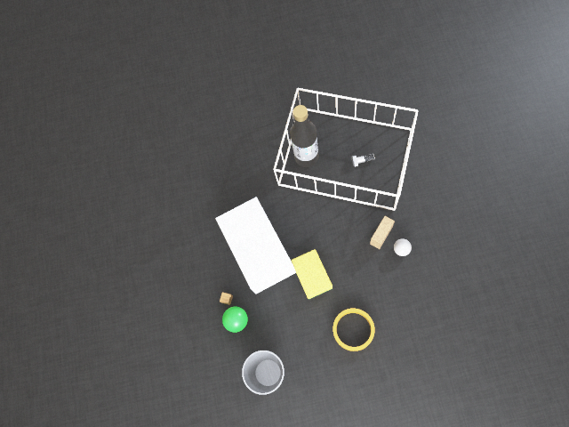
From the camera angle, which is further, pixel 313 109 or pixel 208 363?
pixel 313 109

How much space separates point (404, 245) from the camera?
1183 millimetres

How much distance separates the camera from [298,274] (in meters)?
1.197

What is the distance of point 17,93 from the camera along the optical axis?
145.9 centimetres

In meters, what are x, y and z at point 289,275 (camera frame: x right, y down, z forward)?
(0.011, 0.143, 1.218)

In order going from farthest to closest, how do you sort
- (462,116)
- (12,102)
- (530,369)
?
(12,102), (462,116), (530,369)

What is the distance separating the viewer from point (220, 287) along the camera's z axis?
123.6 centimetres

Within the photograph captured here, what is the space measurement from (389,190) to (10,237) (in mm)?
956

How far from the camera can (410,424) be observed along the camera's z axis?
1107 mm

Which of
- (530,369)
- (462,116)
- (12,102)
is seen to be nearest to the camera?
(530,369)

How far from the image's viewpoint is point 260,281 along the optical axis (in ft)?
3.759

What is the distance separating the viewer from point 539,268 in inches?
46.37

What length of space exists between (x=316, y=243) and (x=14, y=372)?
764mm

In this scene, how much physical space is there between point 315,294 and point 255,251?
0.167 meters

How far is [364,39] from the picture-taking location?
1402 millimetres

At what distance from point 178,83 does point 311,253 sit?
603mm

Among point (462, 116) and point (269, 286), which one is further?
point (462, 116)

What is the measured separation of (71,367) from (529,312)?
1039mm

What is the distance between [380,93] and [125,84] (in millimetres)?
687

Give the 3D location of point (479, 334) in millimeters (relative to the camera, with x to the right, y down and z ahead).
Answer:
(426, 265, 1147)

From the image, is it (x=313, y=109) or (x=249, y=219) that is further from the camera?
(x=313, y=109)

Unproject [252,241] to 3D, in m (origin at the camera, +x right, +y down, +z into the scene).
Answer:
(-0.071, 0.063, 1.175)

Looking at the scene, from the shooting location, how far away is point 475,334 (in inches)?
45.23
